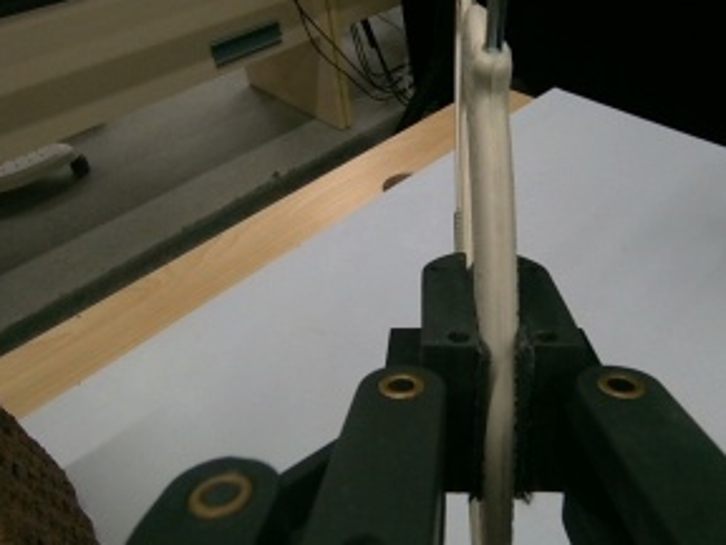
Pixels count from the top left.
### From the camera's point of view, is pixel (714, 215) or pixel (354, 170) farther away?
pixel (354, 170)

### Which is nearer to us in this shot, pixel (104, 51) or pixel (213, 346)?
pixel (213, 346)

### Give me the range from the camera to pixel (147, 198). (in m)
1.7

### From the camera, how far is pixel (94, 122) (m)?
1.4

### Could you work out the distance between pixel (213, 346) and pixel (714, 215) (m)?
0.4

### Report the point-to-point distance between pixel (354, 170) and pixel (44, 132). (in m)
1.0

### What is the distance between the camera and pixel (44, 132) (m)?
1.3

